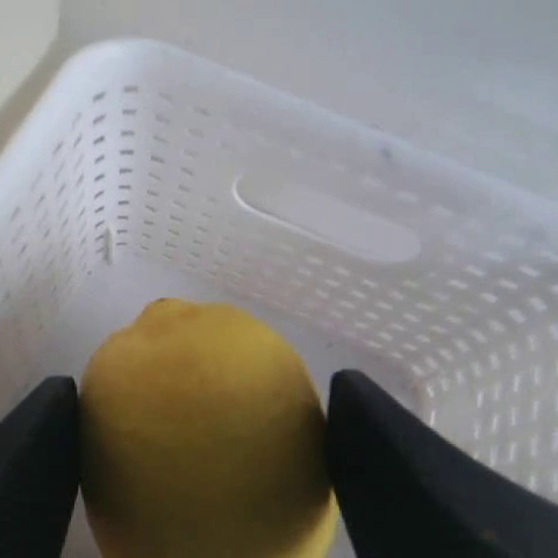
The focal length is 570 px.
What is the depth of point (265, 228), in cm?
17.4
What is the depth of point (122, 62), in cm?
13.5
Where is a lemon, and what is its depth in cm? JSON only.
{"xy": [205, 430], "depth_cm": 10.3}
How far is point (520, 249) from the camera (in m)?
0.143
